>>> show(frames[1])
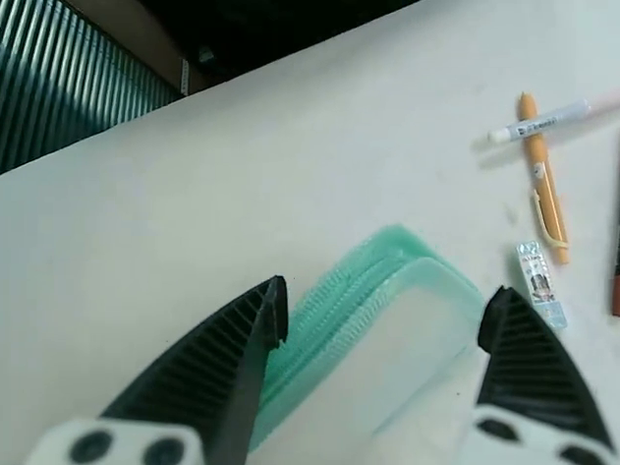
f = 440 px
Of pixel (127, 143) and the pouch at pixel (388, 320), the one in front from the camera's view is the pouch at pixel (388, 320).
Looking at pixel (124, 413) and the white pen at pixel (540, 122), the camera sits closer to pixel (124, 413).
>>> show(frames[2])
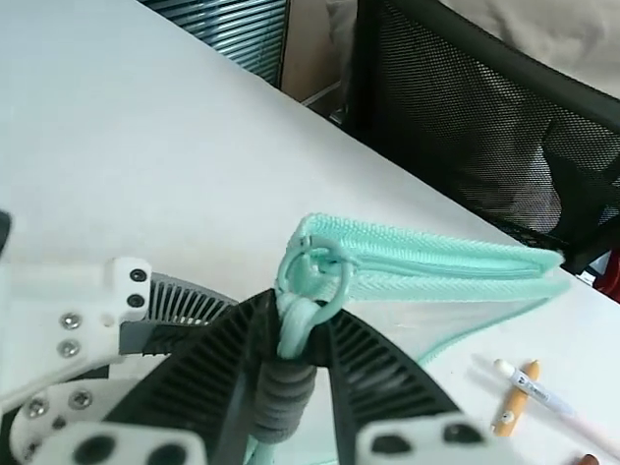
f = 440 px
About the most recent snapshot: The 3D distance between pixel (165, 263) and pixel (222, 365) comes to 10.9 in.
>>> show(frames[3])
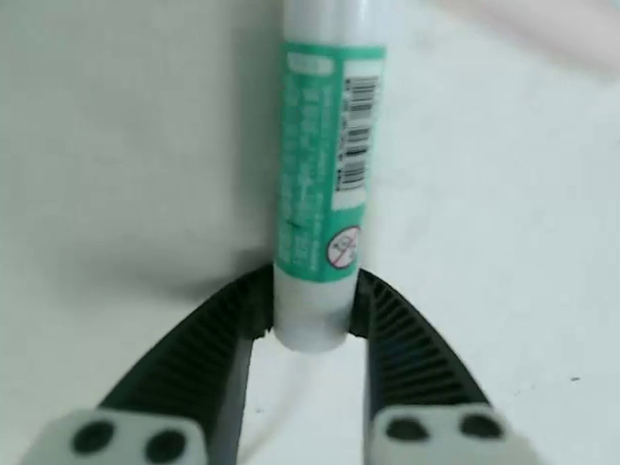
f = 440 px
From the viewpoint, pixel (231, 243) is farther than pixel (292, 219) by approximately 1.0 in.
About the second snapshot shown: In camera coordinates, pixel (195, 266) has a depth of 14.4 in.
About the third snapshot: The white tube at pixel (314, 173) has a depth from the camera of 4.0 in.
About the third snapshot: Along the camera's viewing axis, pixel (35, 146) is 4.4 in out.
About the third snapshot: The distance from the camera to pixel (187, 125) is 4.6 in.
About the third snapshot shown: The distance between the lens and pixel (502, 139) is 5.1 in.
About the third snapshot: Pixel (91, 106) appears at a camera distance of 4.3 in.
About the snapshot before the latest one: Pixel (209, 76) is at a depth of 21.2 in.
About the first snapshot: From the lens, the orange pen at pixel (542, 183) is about 12.5 in away.
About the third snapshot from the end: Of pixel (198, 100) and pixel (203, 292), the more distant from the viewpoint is pixel (198, 100).
